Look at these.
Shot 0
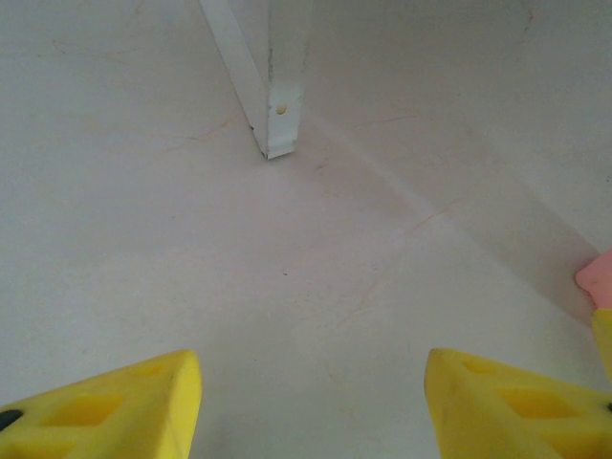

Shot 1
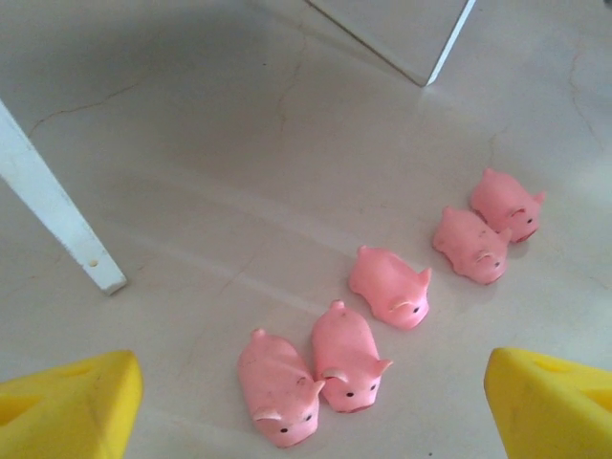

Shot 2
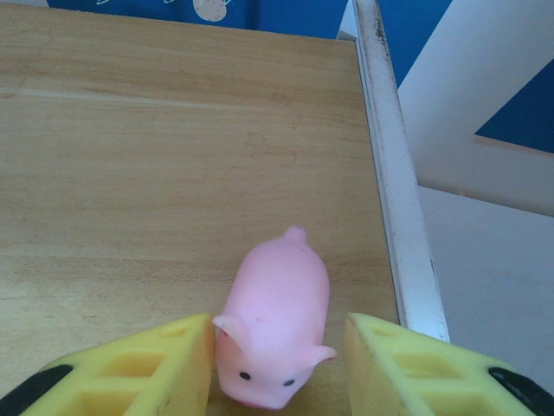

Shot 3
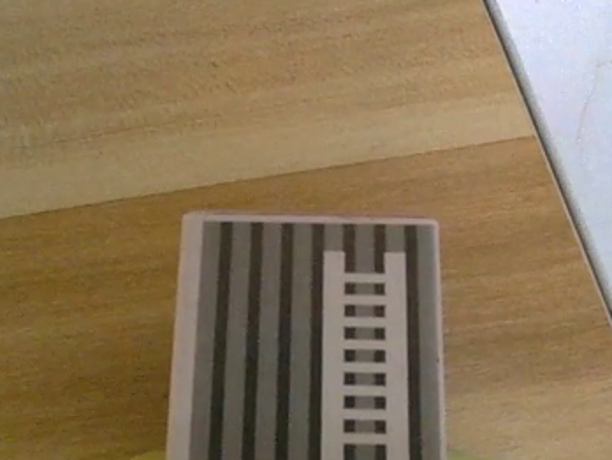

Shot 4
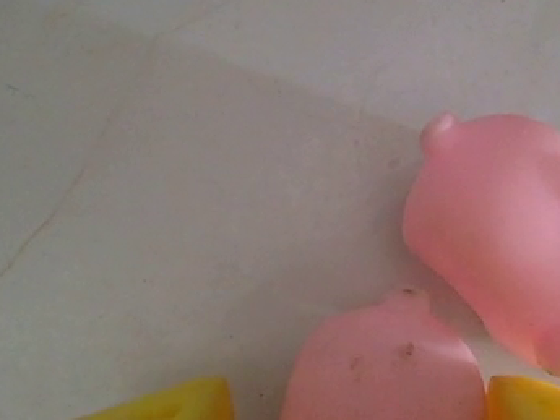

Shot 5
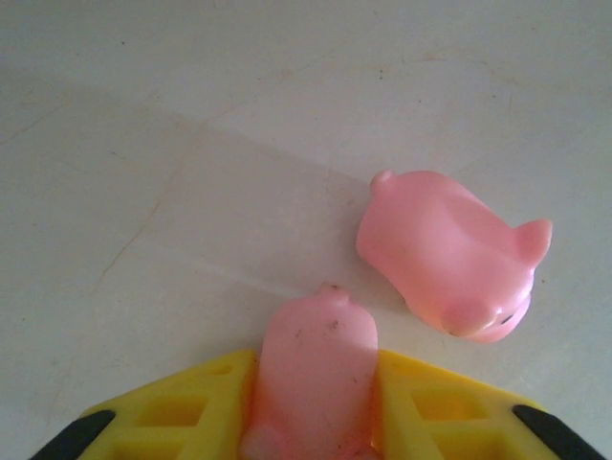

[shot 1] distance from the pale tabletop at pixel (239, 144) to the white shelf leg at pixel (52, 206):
14cm.
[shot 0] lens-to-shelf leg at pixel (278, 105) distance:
11cm.
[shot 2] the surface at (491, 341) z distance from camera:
46cm.
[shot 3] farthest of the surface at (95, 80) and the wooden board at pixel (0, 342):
The surface at (95, 80).
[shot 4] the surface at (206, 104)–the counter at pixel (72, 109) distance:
2cm.
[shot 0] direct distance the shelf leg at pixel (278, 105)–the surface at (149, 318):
8cm.
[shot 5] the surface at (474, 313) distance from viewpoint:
8cm.
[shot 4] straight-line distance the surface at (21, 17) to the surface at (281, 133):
5cm.
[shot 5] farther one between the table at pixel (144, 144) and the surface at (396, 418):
The table at pixel (144, 144).
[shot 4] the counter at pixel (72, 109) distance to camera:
12cm.
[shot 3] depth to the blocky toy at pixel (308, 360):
7cm.
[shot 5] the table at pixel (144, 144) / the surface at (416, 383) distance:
9cm.
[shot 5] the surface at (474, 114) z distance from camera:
11cm.
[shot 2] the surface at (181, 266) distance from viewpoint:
12cm.
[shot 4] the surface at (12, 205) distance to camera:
11cm.
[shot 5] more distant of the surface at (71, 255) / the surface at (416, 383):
The surface at (71, 255).
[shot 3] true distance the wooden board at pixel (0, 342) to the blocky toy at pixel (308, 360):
5cm.
